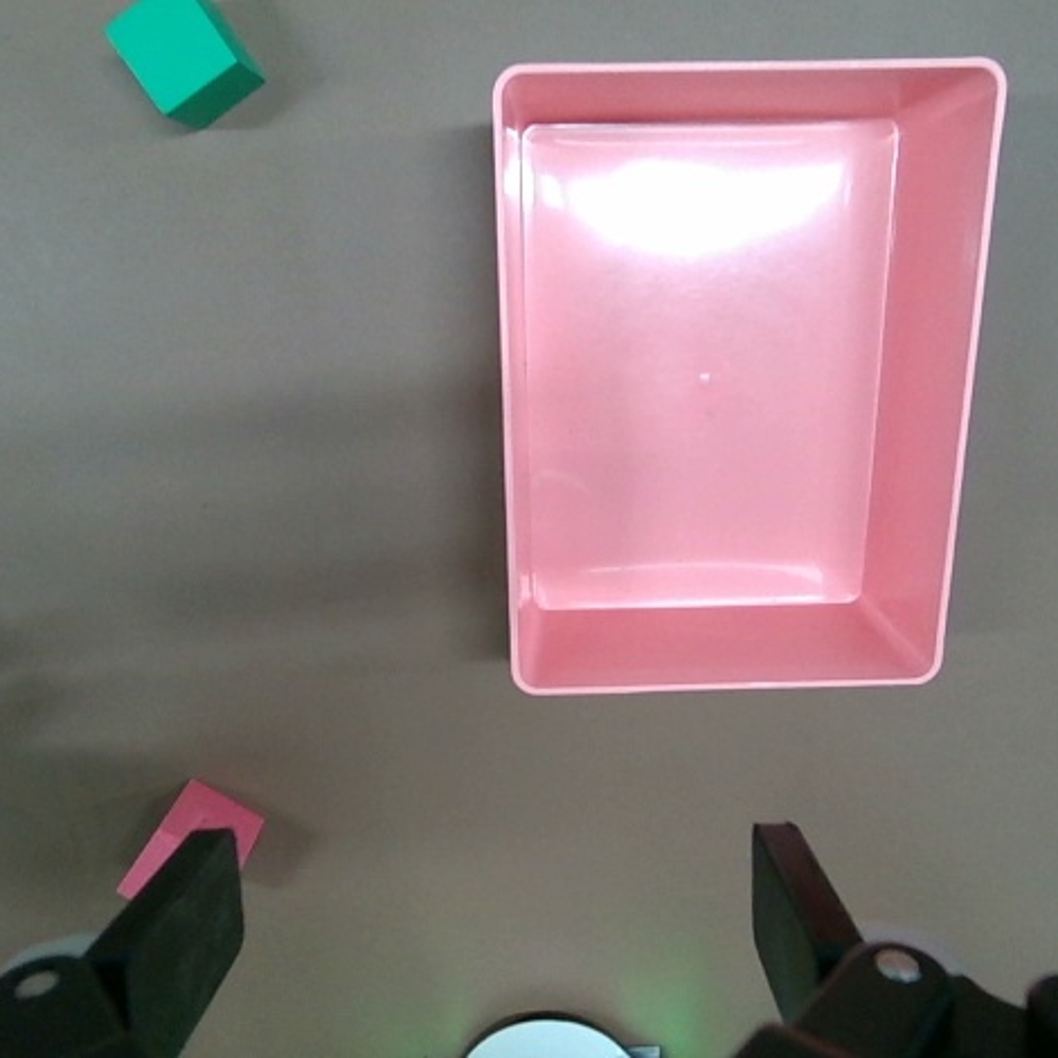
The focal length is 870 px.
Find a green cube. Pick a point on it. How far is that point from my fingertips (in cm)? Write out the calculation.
Where the fingertips would meet: pixel (497, 838), depth ≈ 16.4 cm
Green cube: pixel (176, 43), depth ≈ 43.7 cm
Forward = object depth - fingertip depth = 43.7 - 16.4 = 27.3 cm
Right of the fingertips ≈ -18.1 cm
Down from the fingertips ≈ -30.2 cm
Total distance = √(forward² + right² + down²) = √(27.3² + (-18.1)² + (-30.2)²) = 44.6 cm
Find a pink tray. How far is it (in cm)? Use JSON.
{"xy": [741, 246], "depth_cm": 51.6}
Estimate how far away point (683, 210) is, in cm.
51.0
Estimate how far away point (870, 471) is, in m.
0.557
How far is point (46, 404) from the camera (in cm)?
53.9
